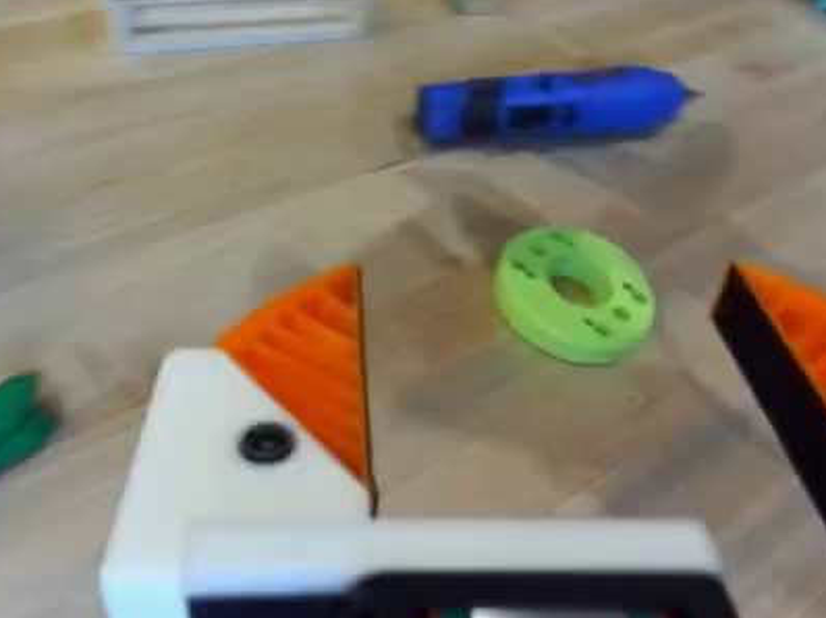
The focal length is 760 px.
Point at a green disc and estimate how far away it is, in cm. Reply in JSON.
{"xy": [573, 293], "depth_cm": 43.7}
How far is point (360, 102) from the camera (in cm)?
52.8
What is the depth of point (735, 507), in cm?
36.6
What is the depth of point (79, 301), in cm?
38.1
